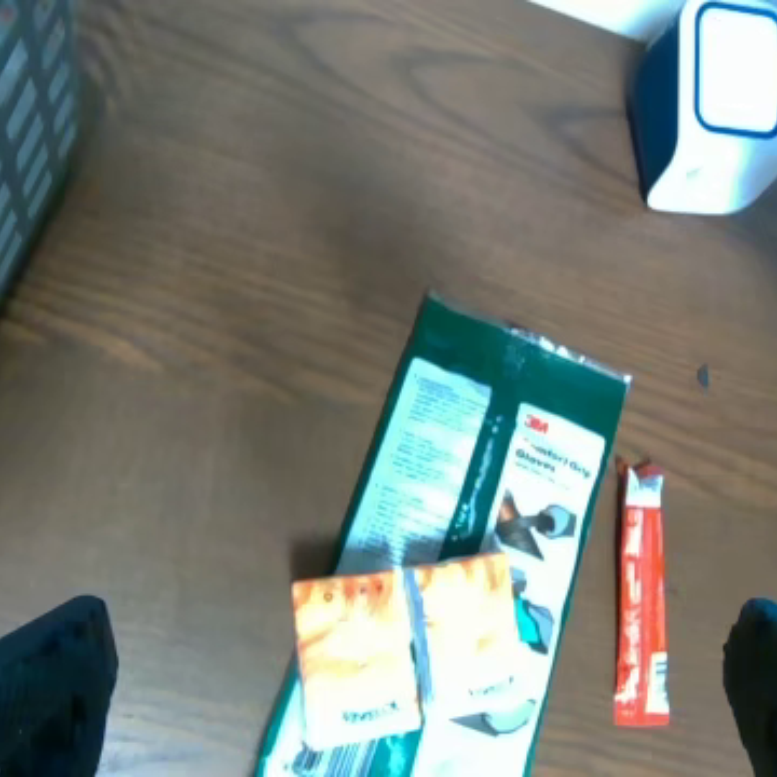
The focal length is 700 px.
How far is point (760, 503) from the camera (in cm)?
45.9
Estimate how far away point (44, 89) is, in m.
0.302
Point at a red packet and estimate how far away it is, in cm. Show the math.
Location: (642, 644)
Opposite edges: (641, 465), (641, 726)
Size in pixels = 726 − 465 = 261 px
Actual size ≈ 14.9 cm
Depth = focal length × actual size / size in pixels = 700 × 14.9 / 261 = 40.0 cm
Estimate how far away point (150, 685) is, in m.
0.340
